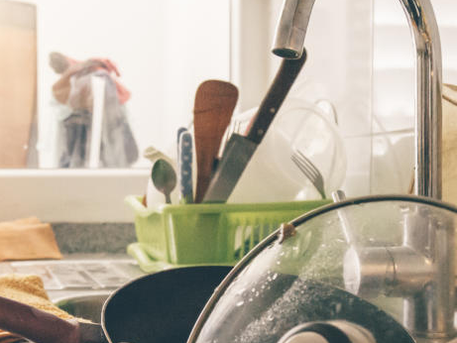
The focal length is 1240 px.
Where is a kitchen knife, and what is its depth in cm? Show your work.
Location: (254, 134)
Edges: (208, 201), (303, 51)
Span in the image = √((303 − 208)² + (201 − 51)²) = 178 px
Physical span ≈ 19.5 cm
Depth = focal length × physical span / span in the image = 1240 × 19.5 / 178 = 135.8 cm
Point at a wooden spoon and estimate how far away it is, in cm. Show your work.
Location: (210, 126)
Edges: (197, 201), (218, 80)
Span in the image = √((218 − 197)² + (201 − 80)²) = 123 px
Physical span ≈ 13.8 cm
Depth = focal length × physical span / span in the image = 1240 × 13.8 / 123 = 139.1 cm
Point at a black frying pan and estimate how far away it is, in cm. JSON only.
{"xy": [69, 340], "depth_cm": 101.4}
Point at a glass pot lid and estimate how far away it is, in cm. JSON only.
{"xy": [388, 303], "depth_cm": 86.3}
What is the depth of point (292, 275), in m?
0.905
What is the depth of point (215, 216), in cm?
143.5
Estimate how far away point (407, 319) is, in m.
0.862
